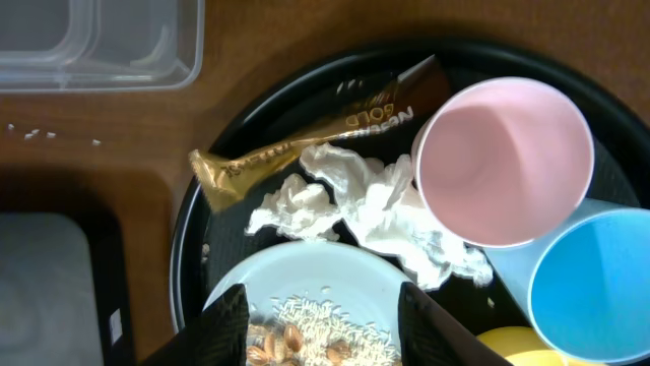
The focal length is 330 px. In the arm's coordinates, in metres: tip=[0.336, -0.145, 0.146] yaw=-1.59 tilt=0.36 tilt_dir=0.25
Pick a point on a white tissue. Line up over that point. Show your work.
White tissue: pixel (355, 208)
Spot straight below the gripper: (342, 218)
Offset right in the picture ~ 0.009 m
Offset up in the picture ~ 0.006 m
Picture right, in the arm's axes = (cos(yaw), sin(yaw)) = (cos(-1.59), sin(-1.59)) = (-0.019, -1.000)
Picture up, in the arm's axes = (-sin(yaw), cos(yaw)) = (1.000, -0.019)
Move = offset right * picture right + offset up * picture up = 0.009 * (-0.019, -1.000) + 0.006 * (1.000, -0.019) = (0.006, -0.009) m
Goal = tip + move = (0.336, -0.145) + (0.006, -0.009) = (0.342, -0.154) m
Length of the move = sqrt(0.006**2 + (-0.009)**2) = 0.011 m
Lined up before moving (within 0.02 m)? 0.011 < 0.02, so yes
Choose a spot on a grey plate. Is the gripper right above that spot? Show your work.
Grey plate: pixel (305, 280)
Spot straight below the gripper: (342, 218)
Offset right in the picture ~ -0.029 m
Offset up in the picture ~ -0.055 m
Picture right, in the arm's axes = (cos(yaw), sin(yaw)) = (cos(-1.59), sin(-1.59)) = (-0.019, -1.000)
Picture up, in the arm's axes = (-sin(yaw), cos(yaw)) = (1.000, -0.019)
Move = offset right * picture right + offset up * picture up = -0.029 * (-0.019, -1.000) + (-0.055) * (1.000, -0.019) = (-0.054, 0.030) m
Goal = tip + move = (0.336, -0.145) + (-0.054, 0.030) = (0.282, -0.115) m
Length of the move = sqrt((-0.054)**2 + 0.030**2) = 0.062 m
Lined up (within 0.02 m)? 0.062 >= 0.02, so no
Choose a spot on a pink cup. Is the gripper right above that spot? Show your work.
Pink cup: pixel (505, 163)
Spot straight below the gripper: (342, 218)
Offset right in the picture ~ 0.099 m
Offset up in the picture ~ 0.036 m
Picture right, in the arm's axes = (cos(yaw), sin(yaw)) = (cos(-1.59), sin(-1.59)) = (-0.019, -1.000)
Picture up, in the arm's axes = (-sin(yaw), cos(yaw)) = (1.000, -0.019)
Move = offset right * picture right + offset up * picture up = 0.099 * (-0.019, -1.000) + 0.036 * (1.000, -0.019) = (0.034, -0.100) m
Goal = tip + move = (0.336, -0.145) + (0.034, -0.100) = (0.370, -0.245) m
Length of the move = sqrt(0.034**2 + (-0.100)**2) = 0.106 m
Lined up (within 0.02 m)? 0.106 >= 0.02, so no
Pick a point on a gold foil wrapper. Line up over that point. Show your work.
Gold foil wrapper: pixel (305, 142)
Spot straight below the gripper: (342, 218)
Offset right in the picture ~ -0.023 m
Offset up in the picture ~ 0.047 m
Picture right, in the arm's axes = (cos(yaw), sin(yaw)) = (cos(-1.59), sin(-1.59)) = (-0.019, -1.000)
Picture up, in the arm's axes = (-sin(yaw), cos(yaw)) = (1.000, -0.019)
Move = offset right * picture right + offset up * picture up = -0.023 * (-0.019, -1.000) + 0.047 * (1.000, -0.019) = (0.047, 0.022) m
Goal = tip + move = (0.336, -0.145) + (0.047, 0.022) = (0.383, -0.123) m
Length of the move = sqrt(0.047**2 + 0.022**2) = 0.052 m
Lined up before moving (within 0.02 m)? 0.052 >= 0.02, so no
